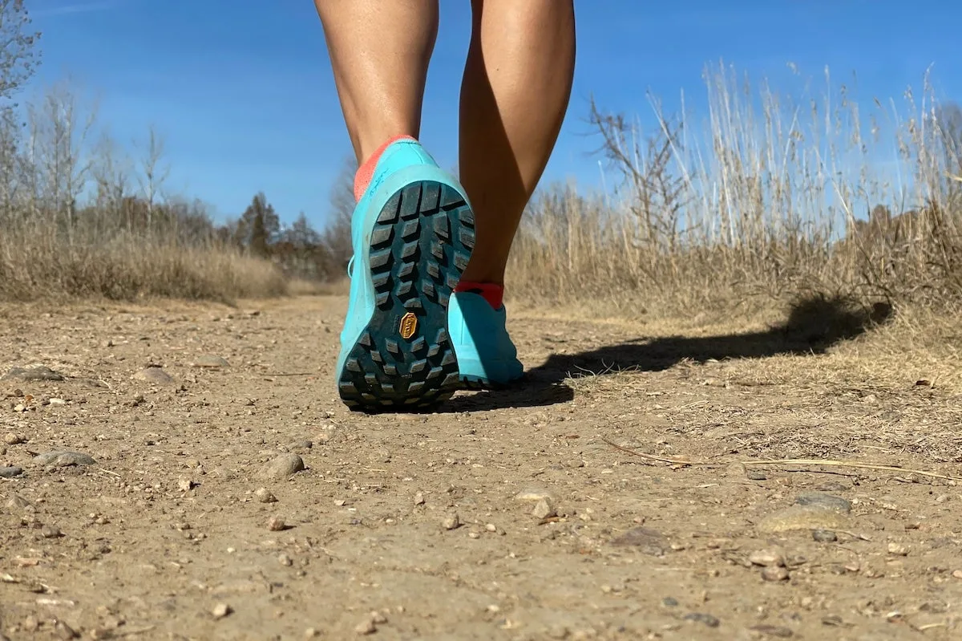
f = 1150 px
Tell me the distance from the viewpoint to the blue running shoe at pixel (404,284). Answer in centimeters. Return JSON. -> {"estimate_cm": 82.2}
From where this photo was taken, how far away is the surface at (376,310) (centimeters)? Return JSON. -> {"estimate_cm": 82.1}
Camera-to-surface at (392,360) range (centimeters)? Return JSON. -> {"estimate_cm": 84.5}
How far from the camera would you say the surface at (369,104) is (centimeters)? Return JSON. -> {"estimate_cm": 86.9}
